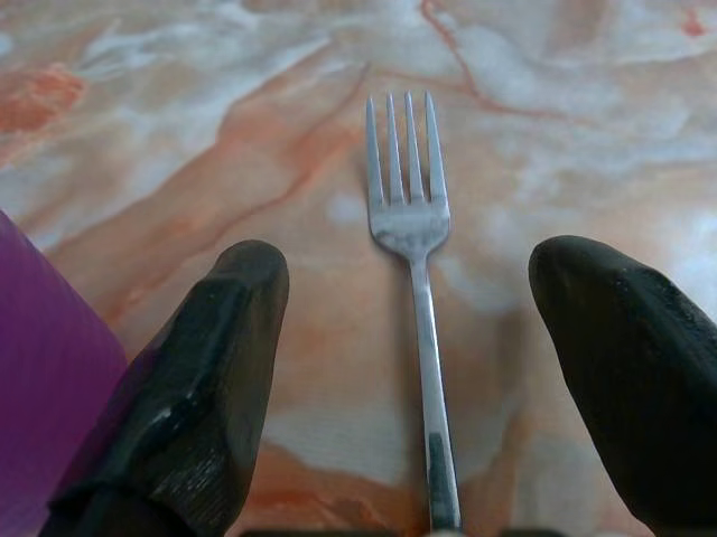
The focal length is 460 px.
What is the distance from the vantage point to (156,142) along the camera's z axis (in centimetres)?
16.4

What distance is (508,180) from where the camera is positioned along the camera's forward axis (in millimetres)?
137

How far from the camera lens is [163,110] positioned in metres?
0.174

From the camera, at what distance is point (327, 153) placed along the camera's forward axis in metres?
0.152

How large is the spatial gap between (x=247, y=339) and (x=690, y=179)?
13.6cm

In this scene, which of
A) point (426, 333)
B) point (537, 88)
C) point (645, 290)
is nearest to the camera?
point (645, 290)

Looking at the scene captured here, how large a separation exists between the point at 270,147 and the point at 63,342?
95mm

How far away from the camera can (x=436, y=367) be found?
0.105 meters

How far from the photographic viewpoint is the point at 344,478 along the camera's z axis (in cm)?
9.7

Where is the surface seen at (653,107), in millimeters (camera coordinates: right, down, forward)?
(99, -53, 149)

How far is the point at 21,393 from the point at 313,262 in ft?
0.239

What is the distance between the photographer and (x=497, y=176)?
13.9cm

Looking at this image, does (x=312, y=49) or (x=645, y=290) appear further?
(x=312, y=49)

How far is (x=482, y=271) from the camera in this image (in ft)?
0.396

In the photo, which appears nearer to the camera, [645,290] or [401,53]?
[645,290]

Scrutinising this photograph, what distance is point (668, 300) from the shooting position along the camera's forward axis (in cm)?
6.6

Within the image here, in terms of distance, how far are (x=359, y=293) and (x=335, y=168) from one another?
0.158 feet

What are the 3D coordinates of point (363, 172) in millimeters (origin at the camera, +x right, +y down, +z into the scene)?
(2, -30, 145)

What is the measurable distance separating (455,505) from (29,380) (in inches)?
3.17

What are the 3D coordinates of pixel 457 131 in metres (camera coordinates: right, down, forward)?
(0.034, -0.045, 0.151)

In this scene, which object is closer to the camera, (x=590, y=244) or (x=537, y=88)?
(x=590, y=244)

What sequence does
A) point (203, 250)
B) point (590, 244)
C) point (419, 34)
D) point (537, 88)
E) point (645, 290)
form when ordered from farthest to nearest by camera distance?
point (419, 34), point (537, 88), point (203, 250), point (590, 244), point (645, 290)

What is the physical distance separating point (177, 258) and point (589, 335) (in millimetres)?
110
